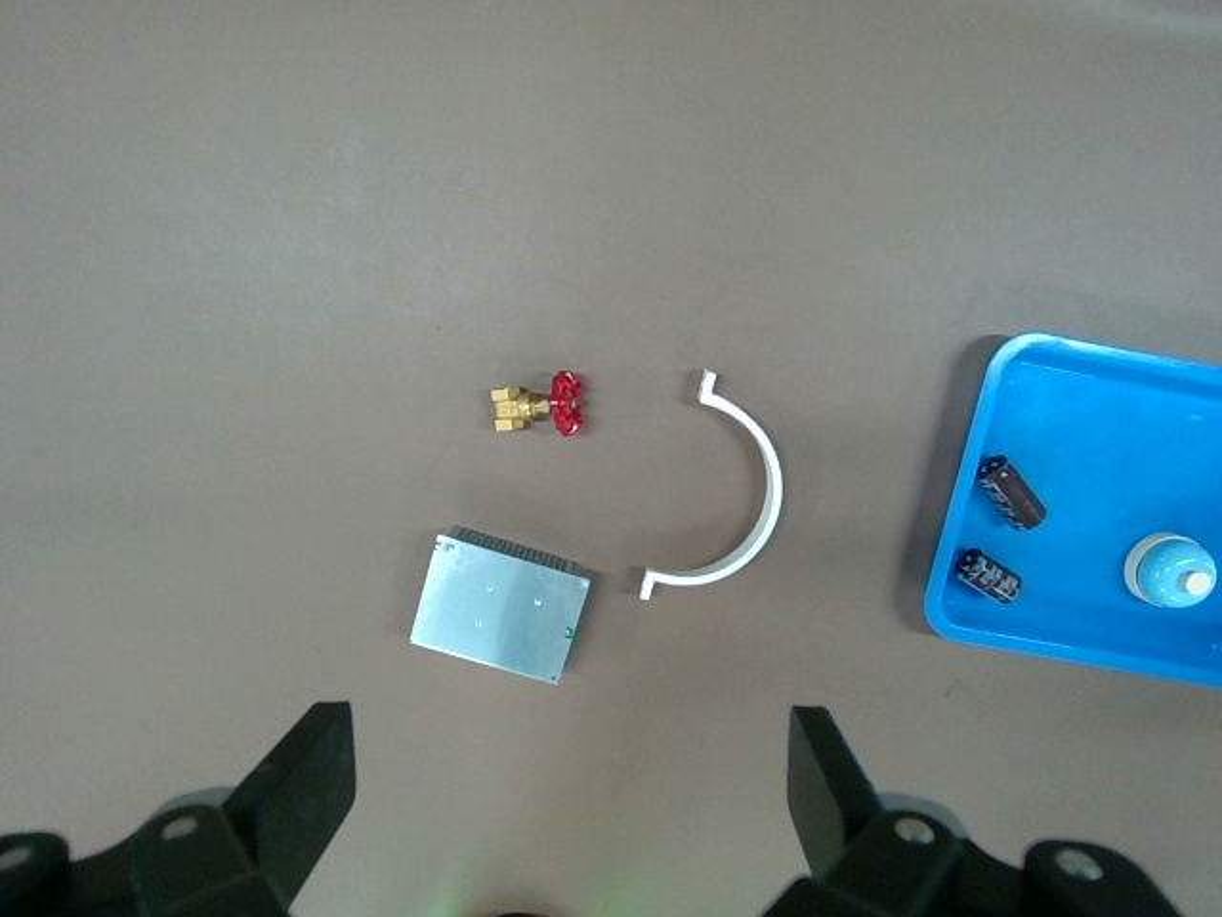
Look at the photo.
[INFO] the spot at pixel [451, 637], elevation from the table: 3.3 centimeters
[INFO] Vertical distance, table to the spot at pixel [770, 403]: 0.0 centimeters
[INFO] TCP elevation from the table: 46.7 centimeters
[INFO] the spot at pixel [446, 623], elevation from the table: 3.3 centimeters
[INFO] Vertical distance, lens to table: 61.7 centimeters
